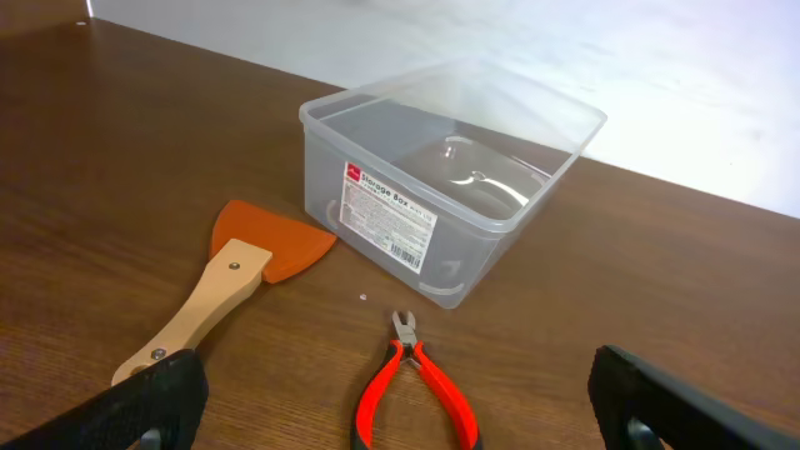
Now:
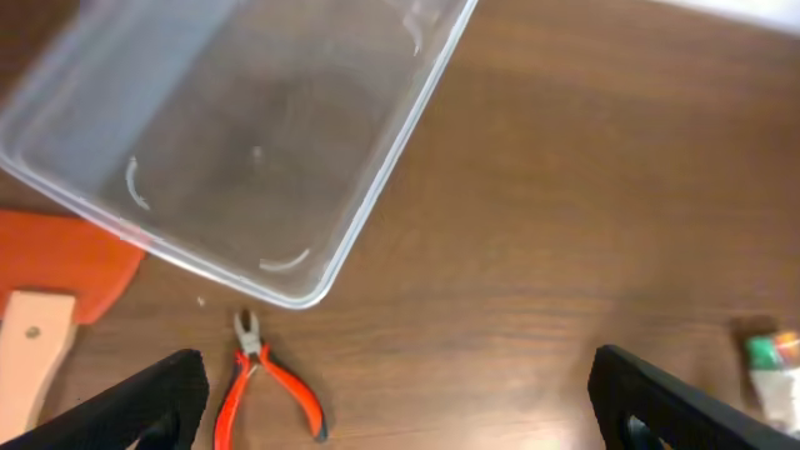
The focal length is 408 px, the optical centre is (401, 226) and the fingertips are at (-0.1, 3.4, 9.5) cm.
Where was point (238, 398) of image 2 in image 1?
[387, 379]
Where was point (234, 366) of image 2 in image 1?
[386, 353]
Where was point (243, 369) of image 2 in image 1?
[397, 354]
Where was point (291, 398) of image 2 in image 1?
[442, 403]
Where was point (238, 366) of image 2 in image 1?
[391, 352]
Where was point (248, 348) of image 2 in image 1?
[403, 338]
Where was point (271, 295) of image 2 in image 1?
[471, 217]
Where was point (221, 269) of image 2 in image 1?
[435, 189]
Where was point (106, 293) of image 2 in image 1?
[295, 259]
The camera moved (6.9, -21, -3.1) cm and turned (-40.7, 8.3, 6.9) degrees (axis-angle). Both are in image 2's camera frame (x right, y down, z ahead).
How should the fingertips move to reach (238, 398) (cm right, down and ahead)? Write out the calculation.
In image 1: (387, 379)
Lens distortion: small
Without the rotation = (387, 379) rotated by (40.7, -8.3, -6.9) degrees = (325, 81)
Disparity in y = 81 - 398 = -317 px
Pixels from centre = 81 - 226 = -145 px
Depth = (focal length * move down - pixels from centre * move ahead) / disparity = (408 * (-21) - (-145) * (-3.1)) / (-317) = (-8568 - 449.5) / (-317) = -9017.5 / (-317) = 28.4 cm
Right of the camera: about -11.6 cm
Down from the camera: about 12.2 cm
Offset = (right, down, depth) - fingertips = (-11.6, 12.2, 28.4) - (-0.1, 3.4, 9.5) = (-11.5, 8.8, 18.9) cm
Between the fingers? no
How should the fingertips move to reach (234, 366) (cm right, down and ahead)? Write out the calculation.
In image 1: (386, 353)
Lens distortion: small
Without the rotation = (386, 353) rotated by (40.7, -8.3, -6.9) degrees = (319, 54)
Disparity in y = 54 - 366 = -312 px
Pixels from centre = 54 - 226 = -172 px
Depth = (focal length * move down - pixels from centre * move ahead) / disparity = (408 * (-21) - (-172) * (-3.1)) / (-312) = (-8568 - 533.2) / (-312) = -9101.2 / (-312) = 29.2 cm
Right of the camera: about -12.1 cm
Down from the camera: about 10.2 cm
Offset = (right, down, depth) - fingertips = (-12.1, 10.2, 29.2) - (-0.1, 3.4, 9.5) = (-12.0, 6.8, 19.7) cm
Between the fingers? no
